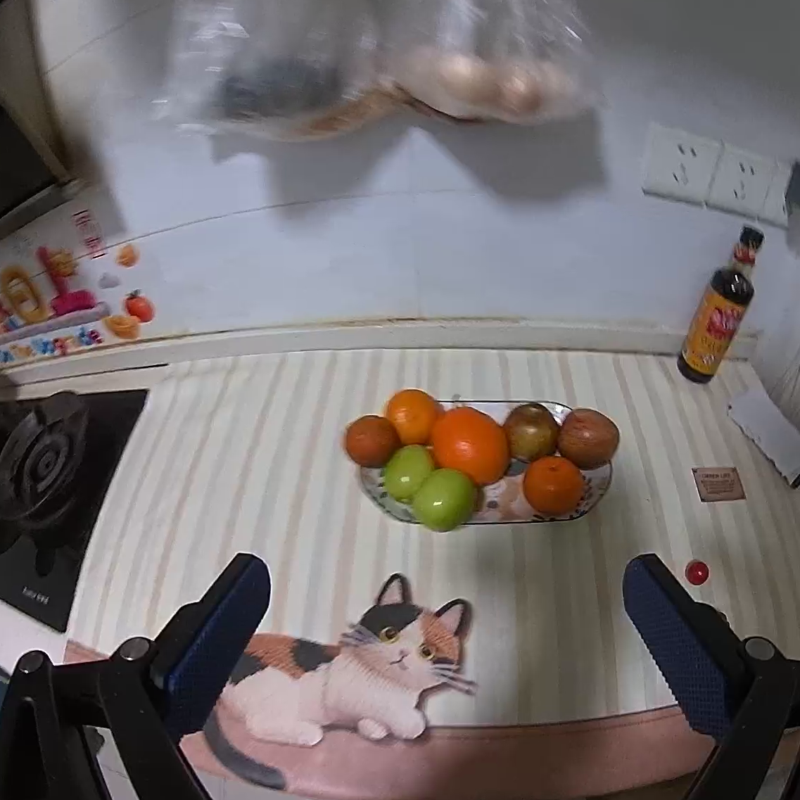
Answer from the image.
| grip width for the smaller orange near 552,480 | 6.1 cm |
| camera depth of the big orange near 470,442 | 41.1 cm |
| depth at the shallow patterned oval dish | 44.4 cm |
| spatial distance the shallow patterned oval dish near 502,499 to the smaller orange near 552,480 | 6.5 cm |
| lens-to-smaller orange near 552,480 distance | 40.2 cm |
